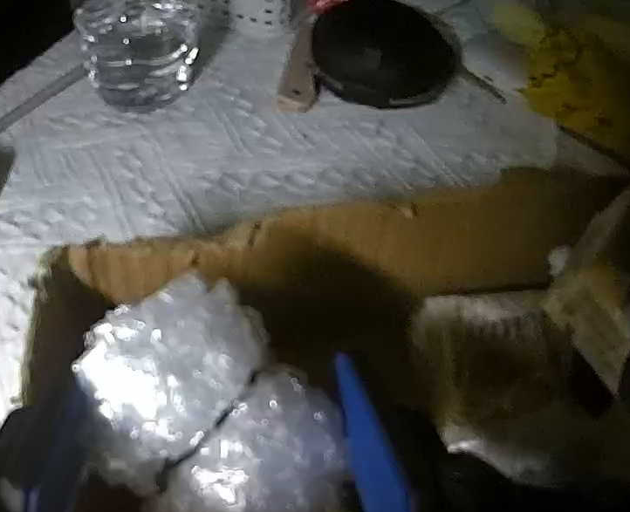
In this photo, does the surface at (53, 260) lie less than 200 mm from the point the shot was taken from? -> yes
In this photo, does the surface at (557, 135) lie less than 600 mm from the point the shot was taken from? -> yes
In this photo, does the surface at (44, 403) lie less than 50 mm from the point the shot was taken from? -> no
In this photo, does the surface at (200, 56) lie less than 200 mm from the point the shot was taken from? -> no
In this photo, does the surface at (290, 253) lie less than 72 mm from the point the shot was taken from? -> no
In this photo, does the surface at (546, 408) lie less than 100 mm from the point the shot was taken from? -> no
